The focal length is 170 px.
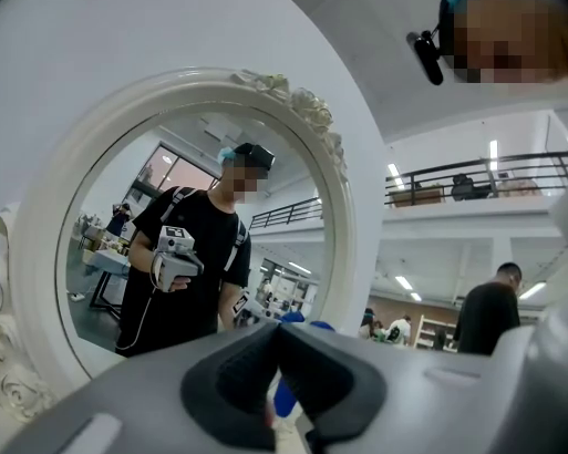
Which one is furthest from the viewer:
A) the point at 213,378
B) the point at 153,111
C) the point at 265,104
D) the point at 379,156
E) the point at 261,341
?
the point at 379,156

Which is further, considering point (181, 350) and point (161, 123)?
point (161, 123)

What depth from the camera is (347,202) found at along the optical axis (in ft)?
1.18

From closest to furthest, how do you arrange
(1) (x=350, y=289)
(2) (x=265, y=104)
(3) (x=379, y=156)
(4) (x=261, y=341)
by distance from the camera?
(4) (x=261, y=341) < (2) (x=265, y=104) < (1) (x=350, y=289) < (3) (x=379, y=156)

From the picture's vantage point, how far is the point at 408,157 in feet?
12.47

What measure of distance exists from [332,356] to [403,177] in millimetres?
3519

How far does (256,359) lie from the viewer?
3.02 inches

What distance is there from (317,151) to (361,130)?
0.38 metres

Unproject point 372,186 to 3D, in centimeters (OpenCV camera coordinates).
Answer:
(32.2, -15.0, 57.4)

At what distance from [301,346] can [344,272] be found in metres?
0.30

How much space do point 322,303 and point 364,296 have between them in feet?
0.80

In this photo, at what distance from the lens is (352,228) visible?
0.36 metres

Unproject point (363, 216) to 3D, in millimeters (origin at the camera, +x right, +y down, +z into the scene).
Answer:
(246, -35, 497)

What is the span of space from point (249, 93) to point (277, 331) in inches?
12.66

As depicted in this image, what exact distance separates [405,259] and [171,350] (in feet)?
13.77

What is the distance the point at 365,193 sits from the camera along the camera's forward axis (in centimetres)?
52.3

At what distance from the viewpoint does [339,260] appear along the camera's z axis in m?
0.36

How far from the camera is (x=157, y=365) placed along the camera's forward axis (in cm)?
4.3

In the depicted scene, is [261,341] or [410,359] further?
[261,341]

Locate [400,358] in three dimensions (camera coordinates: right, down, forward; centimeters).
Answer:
(5.2, 5.5, 5.2)

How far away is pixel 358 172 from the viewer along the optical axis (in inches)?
19.59

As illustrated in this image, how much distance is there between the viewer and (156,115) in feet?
0.56

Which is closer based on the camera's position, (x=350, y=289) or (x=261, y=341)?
(x=261, y=341)
